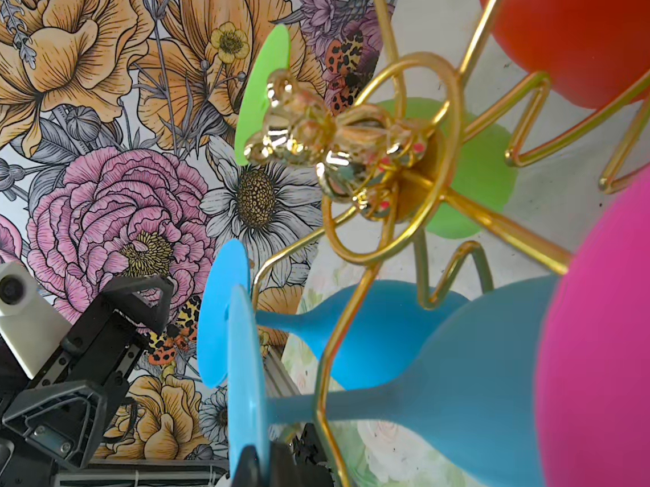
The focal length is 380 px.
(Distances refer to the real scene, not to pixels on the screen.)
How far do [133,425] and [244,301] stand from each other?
30.74 inches

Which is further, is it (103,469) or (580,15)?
(103,469)

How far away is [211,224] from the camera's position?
2.259 feet

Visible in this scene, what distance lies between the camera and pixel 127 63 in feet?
1.836

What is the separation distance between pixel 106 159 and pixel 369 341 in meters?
0.548

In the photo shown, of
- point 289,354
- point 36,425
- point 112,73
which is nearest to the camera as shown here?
point 36,425

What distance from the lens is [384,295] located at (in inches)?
9.57

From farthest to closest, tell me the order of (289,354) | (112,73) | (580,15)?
(289,354), (112,73), (580,15)

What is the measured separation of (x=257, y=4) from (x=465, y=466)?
2.250ft

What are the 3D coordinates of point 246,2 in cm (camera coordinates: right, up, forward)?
(-13.5, 37.3, 62.3)

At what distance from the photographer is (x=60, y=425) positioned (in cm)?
23.8

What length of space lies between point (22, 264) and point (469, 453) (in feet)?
2.258

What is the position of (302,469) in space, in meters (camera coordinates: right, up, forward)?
(-0.036, -0.301, 0.542)

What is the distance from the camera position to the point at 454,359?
0.436 feet

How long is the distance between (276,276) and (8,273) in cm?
54.3

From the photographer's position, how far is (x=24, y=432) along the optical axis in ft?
0.753

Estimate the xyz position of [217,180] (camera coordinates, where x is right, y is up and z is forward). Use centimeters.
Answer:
(-19.9, 10.6, 67.3)

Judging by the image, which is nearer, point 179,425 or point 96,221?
point 96,221

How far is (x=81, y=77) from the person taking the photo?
1.753 feet

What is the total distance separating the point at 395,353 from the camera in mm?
231

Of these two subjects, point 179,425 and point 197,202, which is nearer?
point 197,202

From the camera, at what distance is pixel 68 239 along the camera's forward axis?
579 mm

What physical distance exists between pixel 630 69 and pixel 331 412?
201 mm
